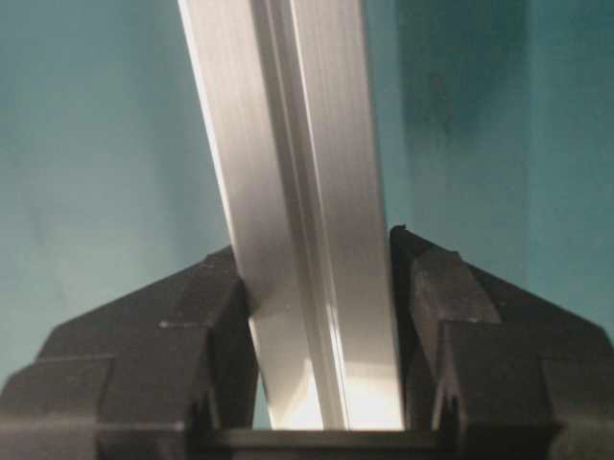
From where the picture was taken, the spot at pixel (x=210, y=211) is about 29.4 cm away.
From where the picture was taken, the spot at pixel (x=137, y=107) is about 28.0 cm away.
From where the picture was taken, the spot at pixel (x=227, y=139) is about 11.4 cm away.
